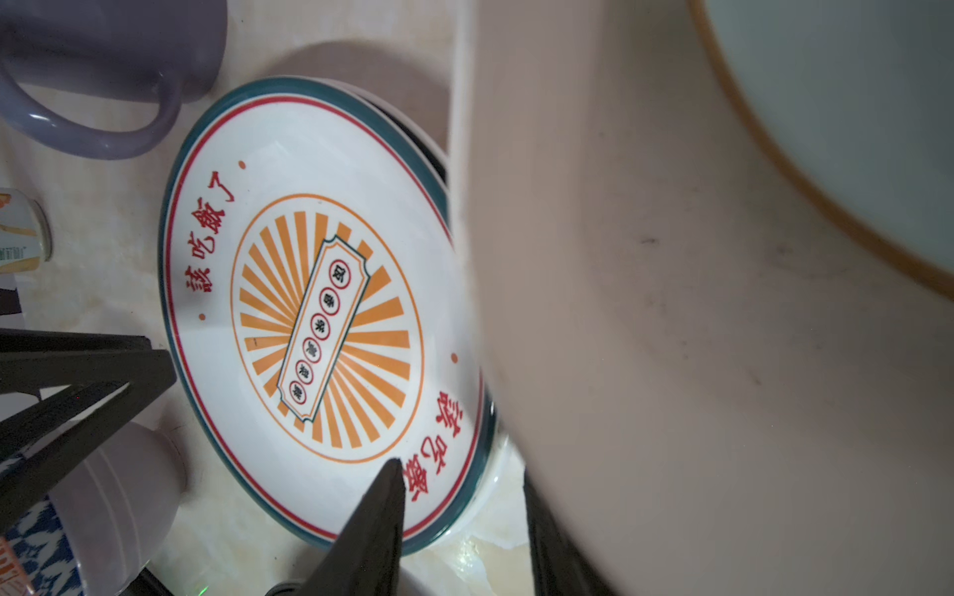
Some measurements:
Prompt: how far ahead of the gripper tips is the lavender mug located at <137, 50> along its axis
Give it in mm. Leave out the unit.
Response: 100

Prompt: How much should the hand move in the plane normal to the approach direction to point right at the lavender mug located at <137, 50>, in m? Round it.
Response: left by 0.13, up by 0.11

